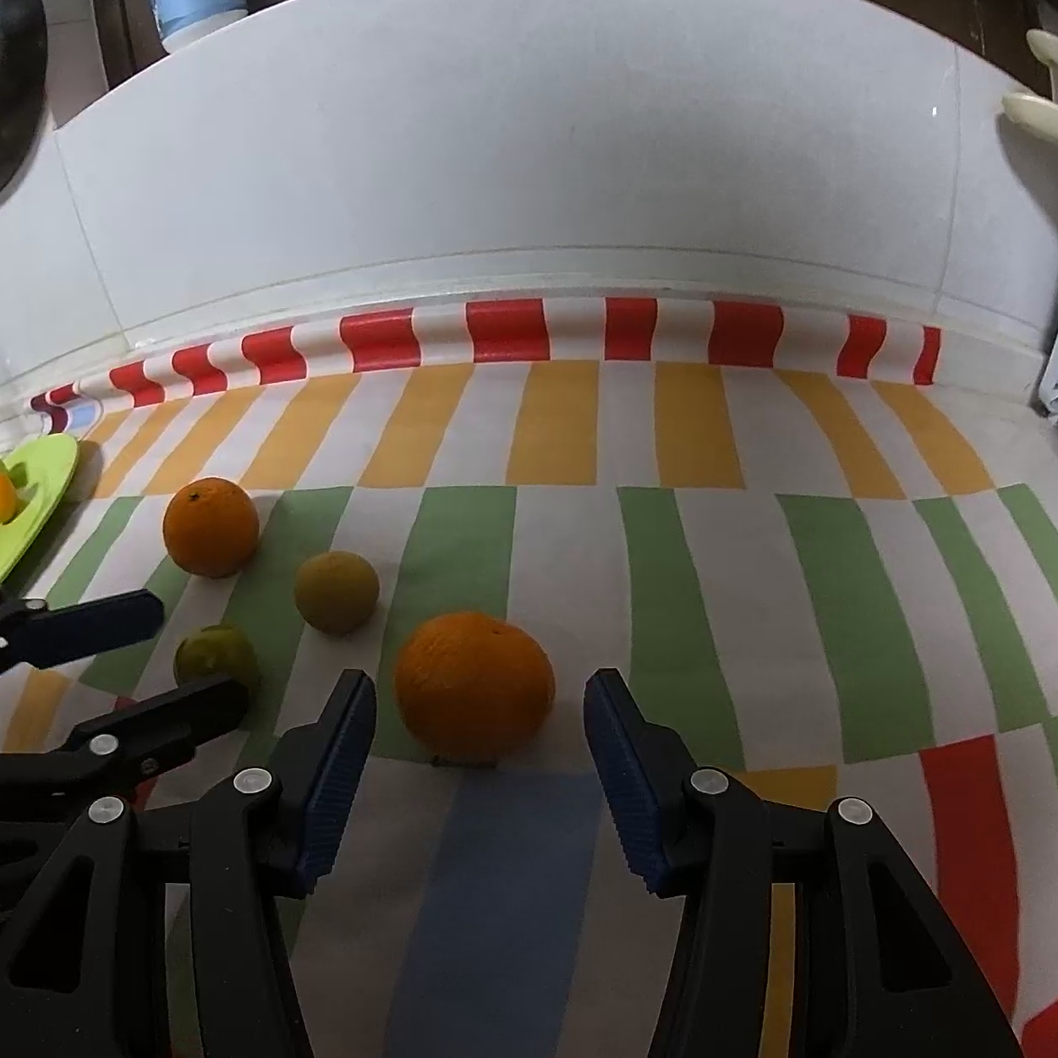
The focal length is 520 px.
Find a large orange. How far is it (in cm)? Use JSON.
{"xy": [474, 685], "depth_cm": 11.6}
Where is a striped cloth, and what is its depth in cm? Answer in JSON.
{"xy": [874, 590], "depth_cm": 15.0}
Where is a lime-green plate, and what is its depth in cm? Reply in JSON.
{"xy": [41, 468], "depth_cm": 29.0}
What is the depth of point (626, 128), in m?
0.20
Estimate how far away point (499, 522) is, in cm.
19.9
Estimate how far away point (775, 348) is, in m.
0.25
